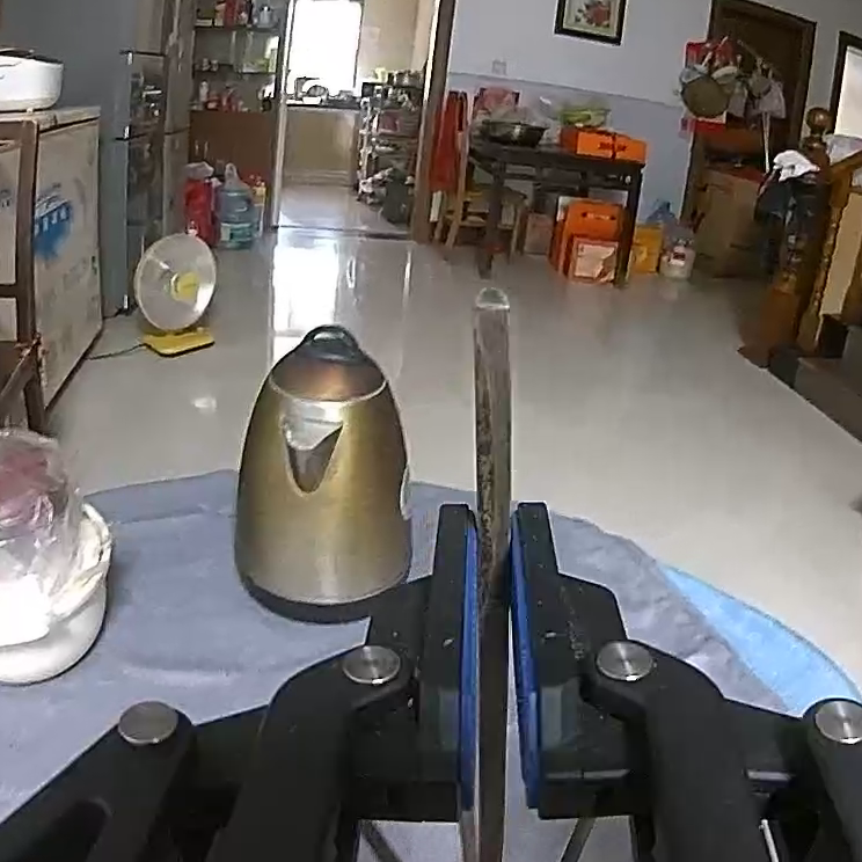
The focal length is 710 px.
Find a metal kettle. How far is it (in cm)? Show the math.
Location: (323, 531)
Opposite edges: (239, 473), (407, 473)
Size in pixels = 407 - 239 = 168 px
Physical size ~ 13.5 cm
Distance from the camera = focal length * physical size / size in pixels = 710 * 13.5 / 168 = 57.1 cm
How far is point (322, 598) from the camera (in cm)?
53.8
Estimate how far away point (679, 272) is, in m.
4.48
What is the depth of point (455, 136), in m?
4.33
